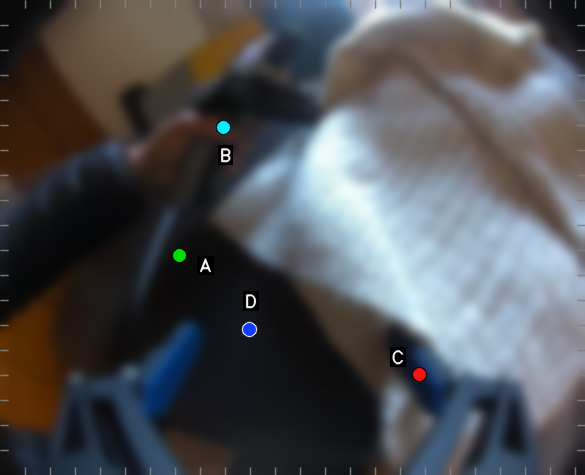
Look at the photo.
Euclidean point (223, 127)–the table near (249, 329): 0.161 m
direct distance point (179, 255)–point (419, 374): 0.236 m
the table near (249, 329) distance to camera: 0.149 m
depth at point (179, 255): 0.224 m
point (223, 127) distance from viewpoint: 0.160 m
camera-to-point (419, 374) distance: 0.066 m
